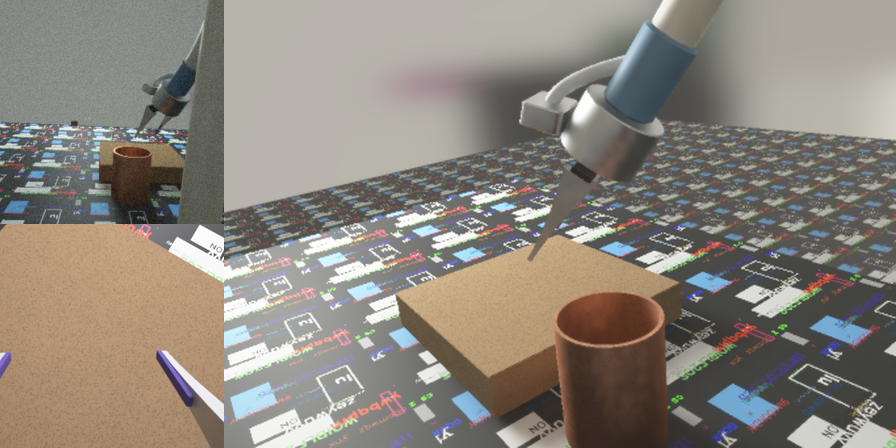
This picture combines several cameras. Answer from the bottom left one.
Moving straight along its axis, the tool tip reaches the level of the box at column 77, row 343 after 57 mm.
